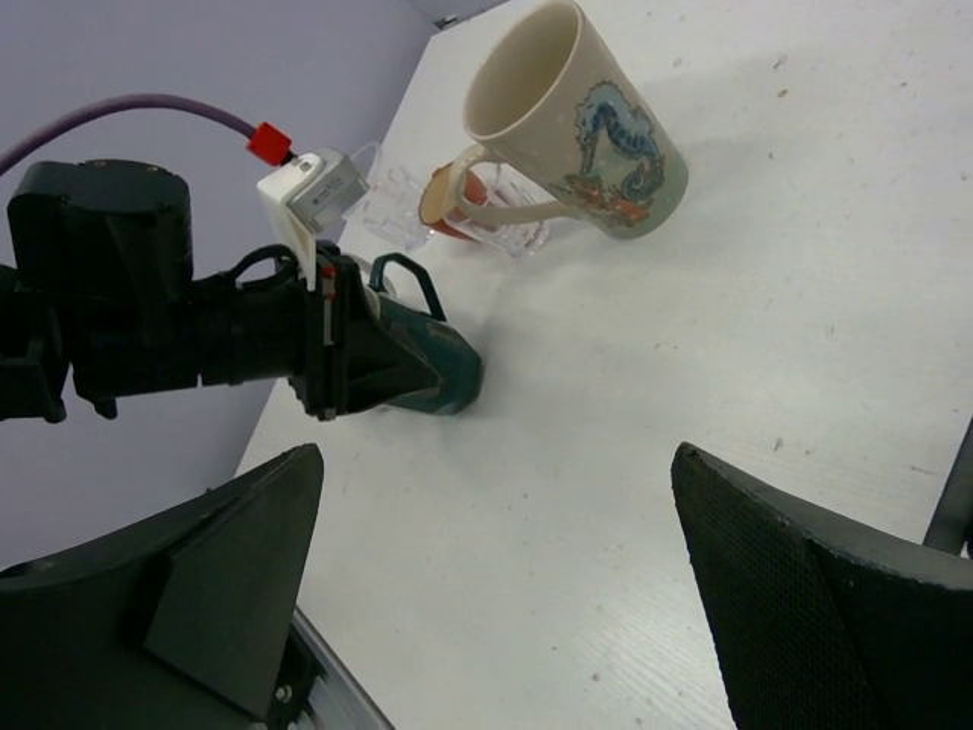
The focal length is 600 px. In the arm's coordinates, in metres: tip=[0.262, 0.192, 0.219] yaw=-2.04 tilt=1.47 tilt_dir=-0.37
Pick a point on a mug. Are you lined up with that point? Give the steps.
Mug: pixel (552, 110)
Going straight down, the gripper lands at: (802, 581)
Offset right in the image ~ -0.023 m
Offset up in the image ~ 0.228 m
Image right, in the arm's axes = (cos(yaw), sin(yaw)) = (cos(-2.04), sin(-2.04)) = (-0.452, -0.892)
Image up, in the arm's axes = (-sin(yaw), cos(yaw)) = (0.892, -0.452)
Move = offset right * image right + offset up * image up = -0.023 * (-0.452, -0.892) + 0.228 * (0.892, -0.452) = (0.214, -0.083) m
New position = tip + move = (0.262, 0.192) + (0.214, -0.083) = (0.476, 0.109) m
Distance to move = sqrt(0.214**2 + (-0.083)**2) = 0.230 m
Lined up (within 0.02 m)? 0.230 >= 0.02, so no
